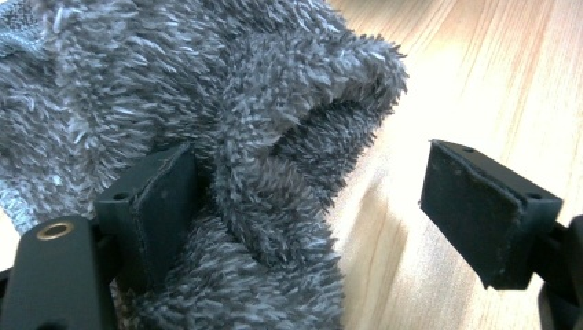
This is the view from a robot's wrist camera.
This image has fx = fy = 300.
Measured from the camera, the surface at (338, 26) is 9.3 cm away.
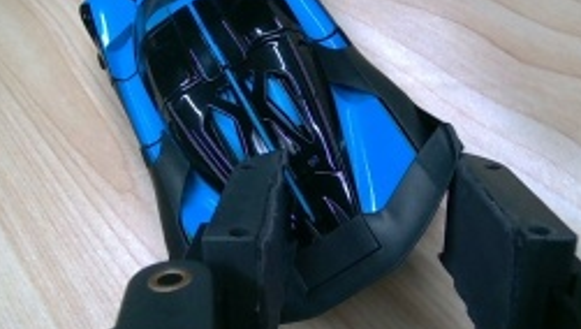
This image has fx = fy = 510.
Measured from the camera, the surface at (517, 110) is 13.6 cm away.
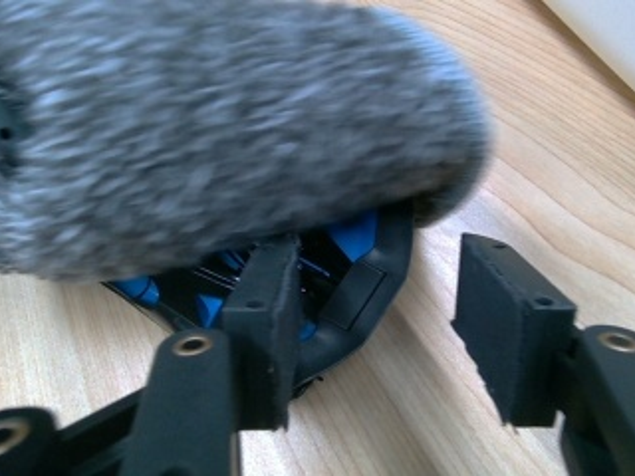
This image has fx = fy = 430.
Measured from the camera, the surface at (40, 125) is 9.2 cm away.
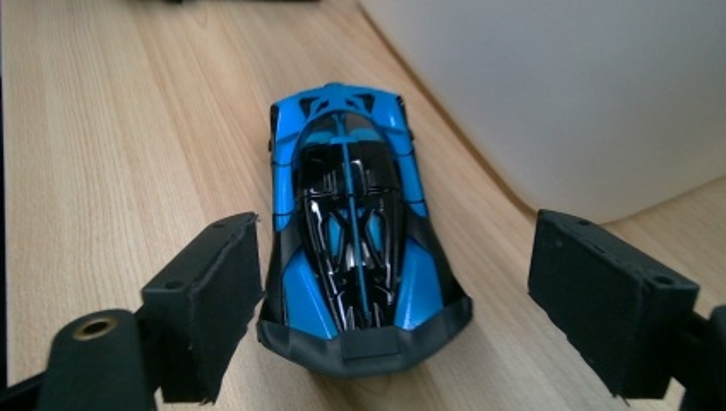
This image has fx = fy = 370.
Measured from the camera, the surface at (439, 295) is 12.7 cm away.
